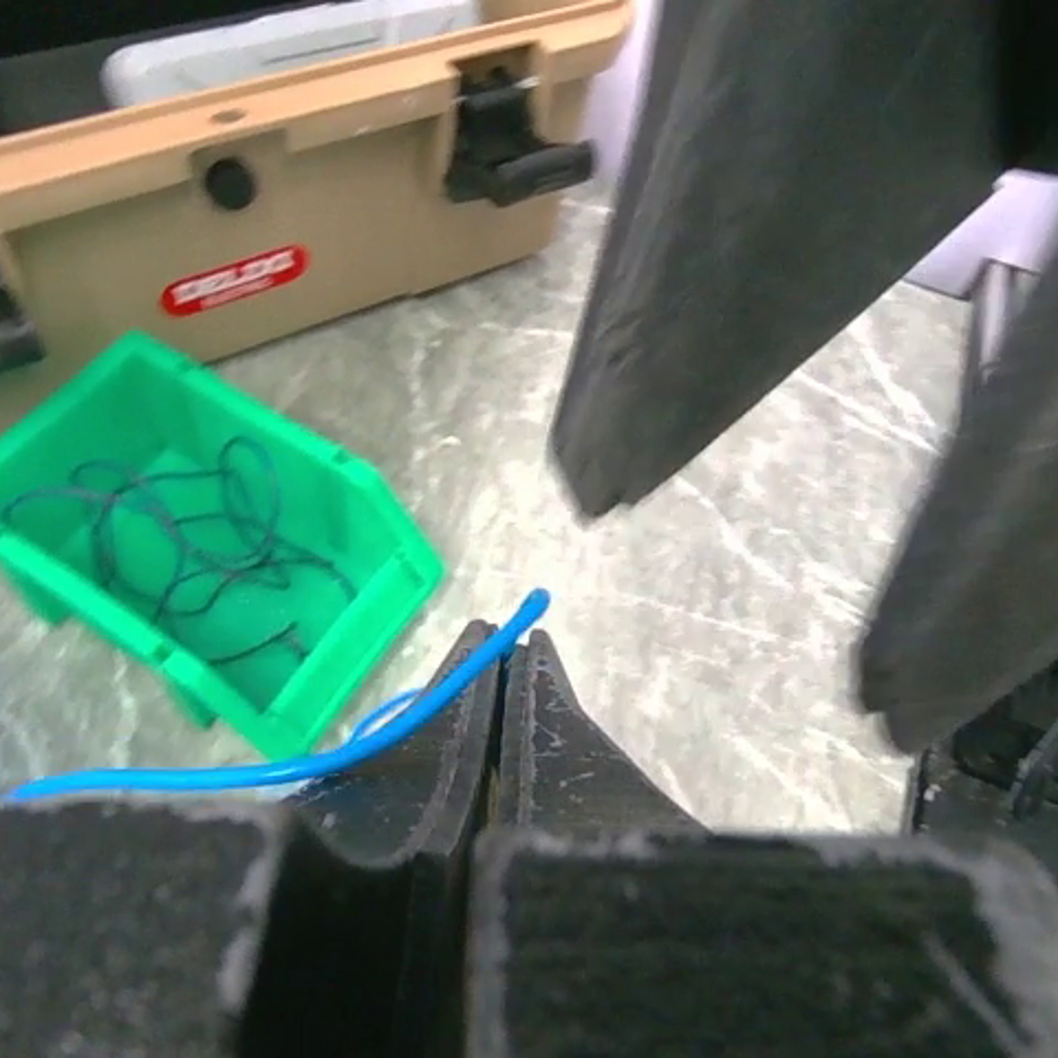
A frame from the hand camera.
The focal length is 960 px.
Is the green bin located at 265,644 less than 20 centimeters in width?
yep

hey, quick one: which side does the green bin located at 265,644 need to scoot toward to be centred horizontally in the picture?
right

